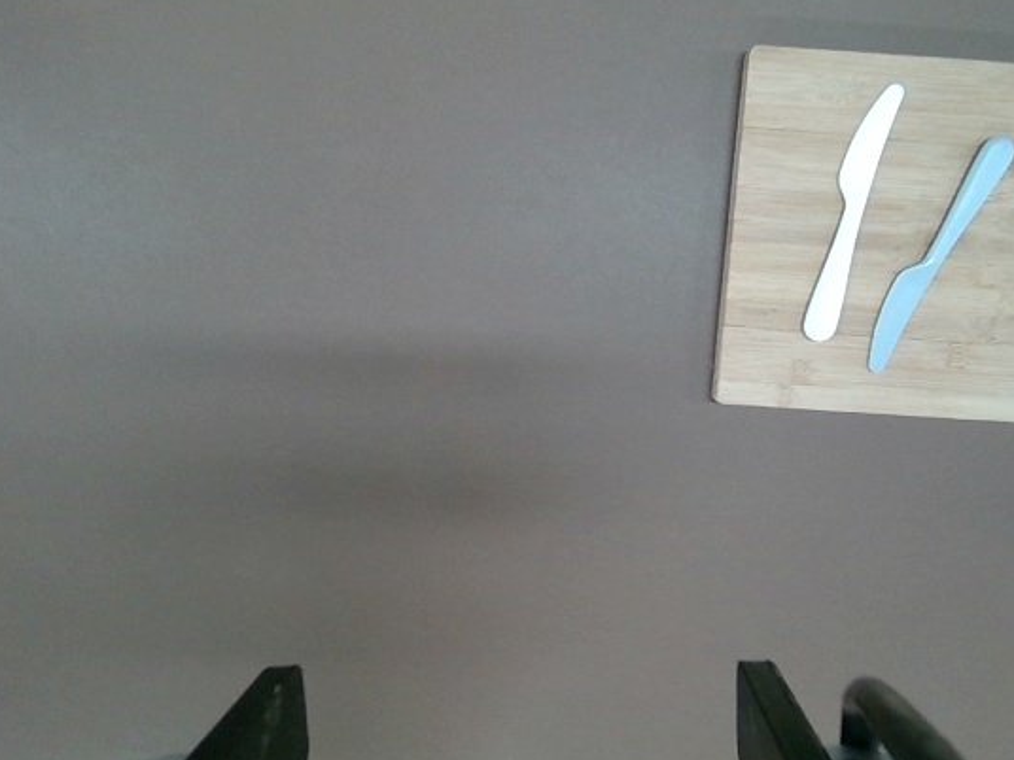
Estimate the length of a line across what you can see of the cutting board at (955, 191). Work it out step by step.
Physical span ~ 23.8 cm
Edges: (940, 416), (964, 61)
Span in pixels = sqrt((964 - 940)**2 + (416 - 61)**2) = 356 px
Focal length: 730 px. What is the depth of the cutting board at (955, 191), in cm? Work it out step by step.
Depth = focal length * physical span / span in pixels = 730 * 23.8 / 356 = 48.8 cm
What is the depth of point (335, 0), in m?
0.480
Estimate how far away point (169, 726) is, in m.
0.569
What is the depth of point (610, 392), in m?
0.526
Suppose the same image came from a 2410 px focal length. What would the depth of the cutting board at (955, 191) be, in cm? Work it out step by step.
Depth = focal length * physical span / span in pixels = 2410 * 23.8 / 356 = 161.1 cm
